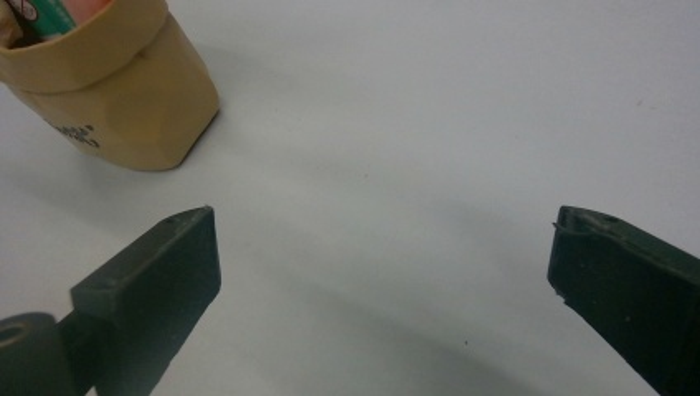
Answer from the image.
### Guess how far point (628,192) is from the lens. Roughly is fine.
6 in

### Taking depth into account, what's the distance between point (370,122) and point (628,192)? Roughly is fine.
5 in

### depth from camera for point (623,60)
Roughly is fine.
7 in

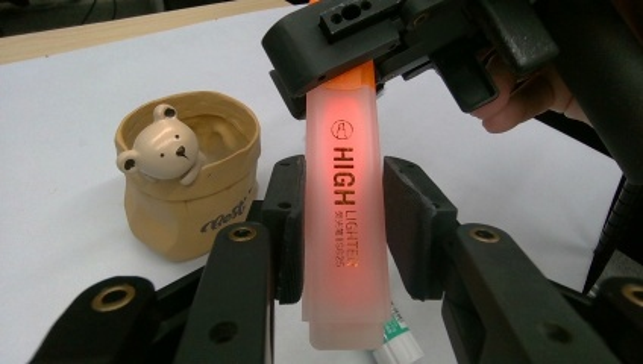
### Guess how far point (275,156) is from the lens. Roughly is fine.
11 in

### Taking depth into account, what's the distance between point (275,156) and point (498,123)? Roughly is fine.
7 in

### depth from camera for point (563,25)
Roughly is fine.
5 in

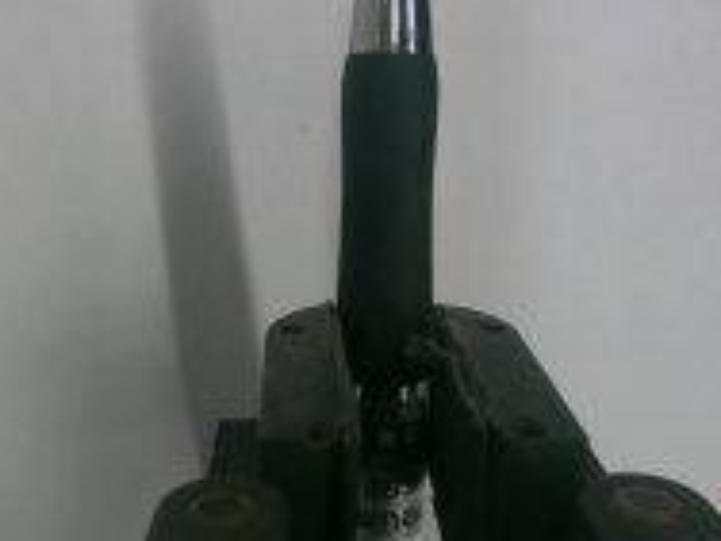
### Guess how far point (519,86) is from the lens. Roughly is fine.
6 in

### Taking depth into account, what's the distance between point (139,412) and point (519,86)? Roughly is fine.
3 in

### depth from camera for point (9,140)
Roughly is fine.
4 in

